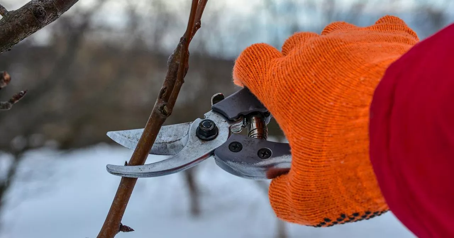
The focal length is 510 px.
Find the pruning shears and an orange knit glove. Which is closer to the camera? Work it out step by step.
Pruning shears: pixel (214, 142), depth ≈ 35.2 cm
Orange knit glove: pixel (326, 115), depth ≈ 28.5 cm
Depths: 28.5 < 35.2
Closer: orange knit glove
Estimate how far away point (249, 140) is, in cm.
34.7
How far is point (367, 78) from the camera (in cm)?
28.0
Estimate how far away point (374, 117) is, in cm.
25.7
